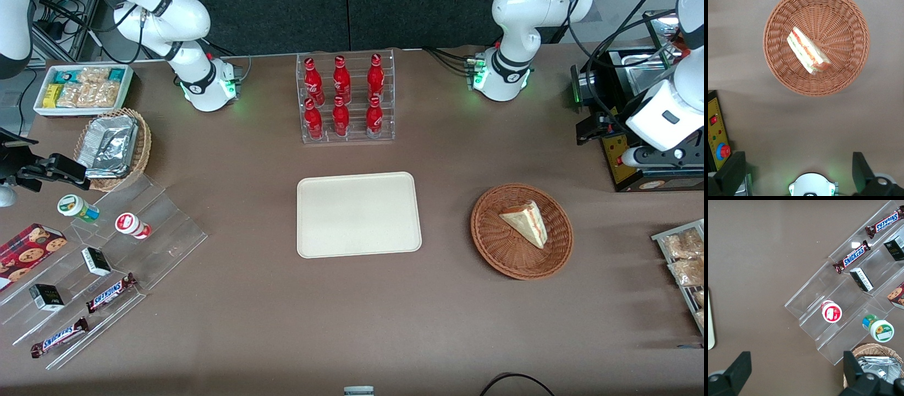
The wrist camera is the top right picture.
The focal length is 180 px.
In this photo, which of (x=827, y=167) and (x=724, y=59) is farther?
(x=827, y=167)

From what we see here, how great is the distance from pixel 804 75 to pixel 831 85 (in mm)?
91

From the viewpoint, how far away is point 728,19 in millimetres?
546

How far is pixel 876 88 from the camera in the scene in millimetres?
584

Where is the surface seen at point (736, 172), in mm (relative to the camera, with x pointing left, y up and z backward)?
(50, -54, -134)

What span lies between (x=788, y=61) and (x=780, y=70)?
0.04 meters

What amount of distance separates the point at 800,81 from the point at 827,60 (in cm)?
12.2

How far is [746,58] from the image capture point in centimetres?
58.4

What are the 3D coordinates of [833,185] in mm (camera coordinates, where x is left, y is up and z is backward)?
(-108, -345, -716)

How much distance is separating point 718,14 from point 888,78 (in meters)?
0.56

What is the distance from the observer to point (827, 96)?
0.61 metres

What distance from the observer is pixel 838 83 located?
0.55 metres

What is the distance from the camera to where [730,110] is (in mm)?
656

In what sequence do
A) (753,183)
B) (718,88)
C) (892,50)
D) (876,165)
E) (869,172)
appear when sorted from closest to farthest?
(869,172), (892,50), (718,88), (876,165), (753,183)

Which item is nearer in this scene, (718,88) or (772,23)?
(772,23)

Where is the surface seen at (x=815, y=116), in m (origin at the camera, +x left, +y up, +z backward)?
(-0.032, -0.066, -0.639)

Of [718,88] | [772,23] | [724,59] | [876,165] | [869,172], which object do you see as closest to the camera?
[869,172]

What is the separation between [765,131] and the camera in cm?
67.6

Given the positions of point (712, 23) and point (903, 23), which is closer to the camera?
point (903, 23)

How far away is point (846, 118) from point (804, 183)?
0.30 metres

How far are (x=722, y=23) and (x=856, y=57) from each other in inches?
16.24

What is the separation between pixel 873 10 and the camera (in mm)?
503

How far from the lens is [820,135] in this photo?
26.14 inches
